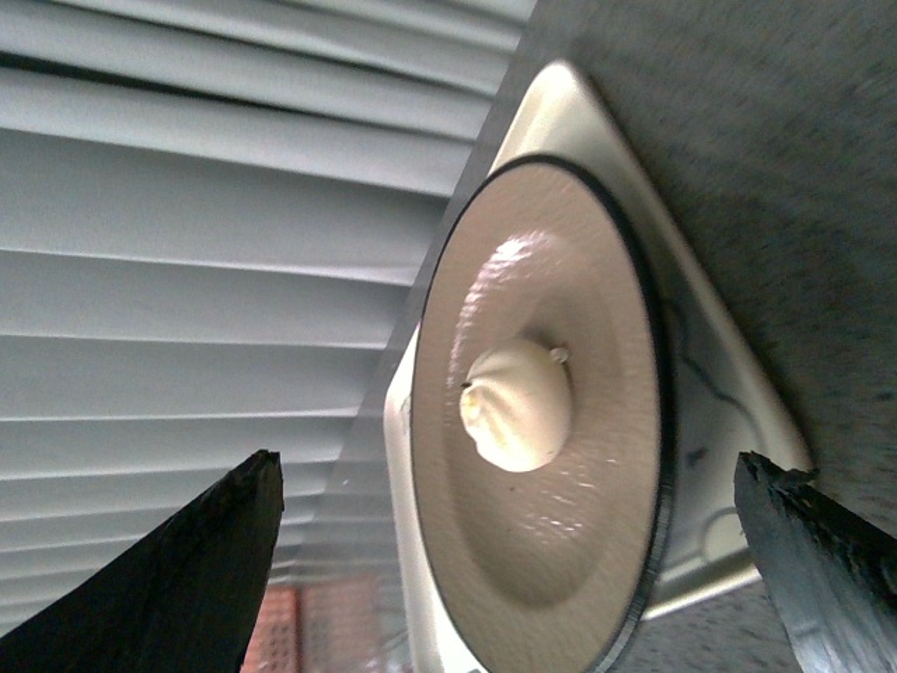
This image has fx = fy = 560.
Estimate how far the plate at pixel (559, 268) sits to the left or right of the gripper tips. 0.038 m to the right.
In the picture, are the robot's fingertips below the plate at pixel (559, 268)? Yep.
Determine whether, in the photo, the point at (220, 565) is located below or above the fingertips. Below.
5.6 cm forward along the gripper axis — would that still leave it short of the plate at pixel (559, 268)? Yep.
